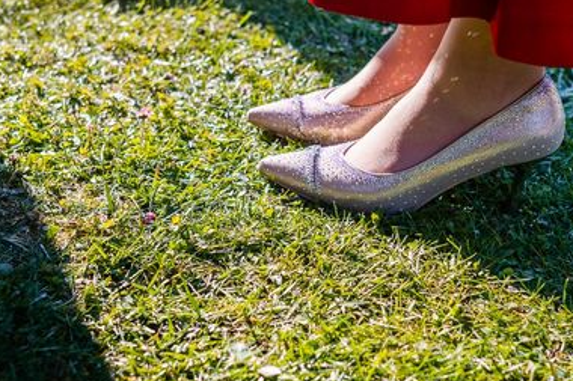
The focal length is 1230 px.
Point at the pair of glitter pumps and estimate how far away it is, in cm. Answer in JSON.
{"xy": [416, 182], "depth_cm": 101.1}
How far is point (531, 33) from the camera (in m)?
0.905
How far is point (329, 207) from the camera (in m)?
1.040
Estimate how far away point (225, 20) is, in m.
1.376
